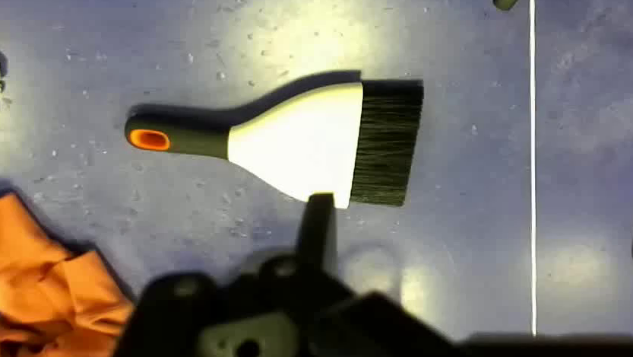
lens-to-surface at x=160, y=341 distance ... 97 mm.
sensor-to-surface at x=355, y=83 distance ... 554 mm.
the surface at x=304, y=53 distance from the surface at x=355, y=83 ... 59 mm.
how much farther the surface at x=30, y=173 is than the surface at x=304, y=53 ... 87 mm.
